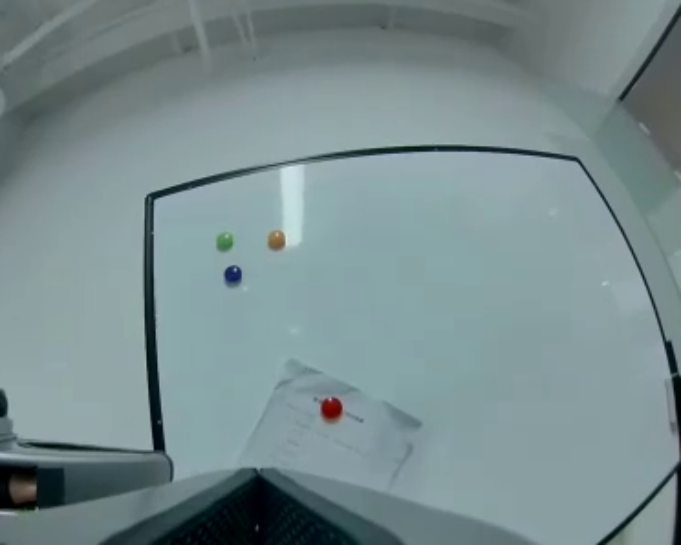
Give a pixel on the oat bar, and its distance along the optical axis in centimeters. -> No oat bar visible.
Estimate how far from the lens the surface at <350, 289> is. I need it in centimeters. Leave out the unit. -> 44.8
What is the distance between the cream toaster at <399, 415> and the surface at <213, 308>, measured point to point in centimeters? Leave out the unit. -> Cream toaster not found.
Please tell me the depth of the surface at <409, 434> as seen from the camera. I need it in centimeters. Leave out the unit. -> 36.0
